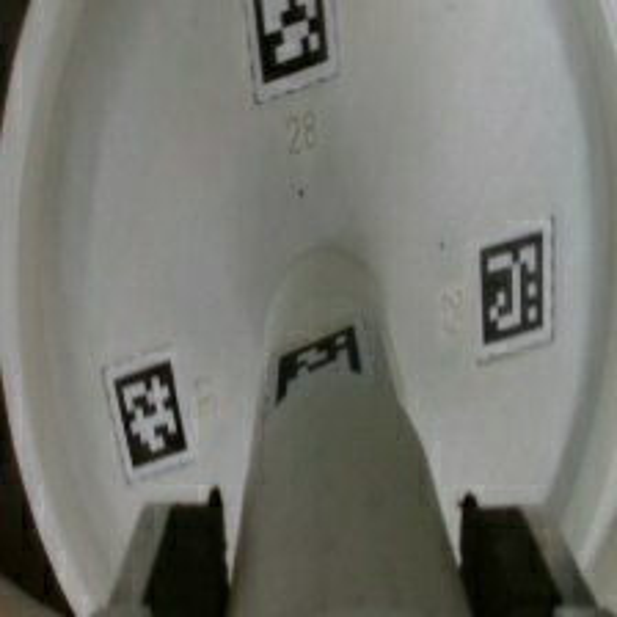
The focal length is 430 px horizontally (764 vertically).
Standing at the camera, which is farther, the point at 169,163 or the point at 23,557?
the point at 23,557

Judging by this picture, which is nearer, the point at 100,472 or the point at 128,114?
the point at 128,114

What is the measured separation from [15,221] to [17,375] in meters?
0.028

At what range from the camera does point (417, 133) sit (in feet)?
0.449

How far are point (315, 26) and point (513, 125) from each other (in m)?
0.064

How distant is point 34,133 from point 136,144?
0.091 feet

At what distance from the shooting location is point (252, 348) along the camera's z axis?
150 mm

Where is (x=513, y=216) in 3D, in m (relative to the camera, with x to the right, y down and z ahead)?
(0.066, -0.016, 0.143)

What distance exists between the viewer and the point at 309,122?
136mm

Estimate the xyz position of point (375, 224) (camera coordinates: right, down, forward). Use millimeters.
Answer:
(21, -15, 142)

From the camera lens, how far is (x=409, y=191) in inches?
5.53

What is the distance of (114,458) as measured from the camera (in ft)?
0.518

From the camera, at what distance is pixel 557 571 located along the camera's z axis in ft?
0.233

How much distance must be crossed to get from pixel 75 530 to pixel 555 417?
17.3 cm

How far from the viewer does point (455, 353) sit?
0.499ft

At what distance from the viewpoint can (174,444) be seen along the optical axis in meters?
0.157

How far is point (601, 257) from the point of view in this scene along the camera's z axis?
5.71 inches

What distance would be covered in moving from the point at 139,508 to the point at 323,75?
110 millimetres

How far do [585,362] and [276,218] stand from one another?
4.36 inches

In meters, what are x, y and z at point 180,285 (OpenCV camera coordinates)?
(-0.044, -0.003, 0.146)

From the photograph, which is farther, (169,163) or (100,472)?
(100,472)
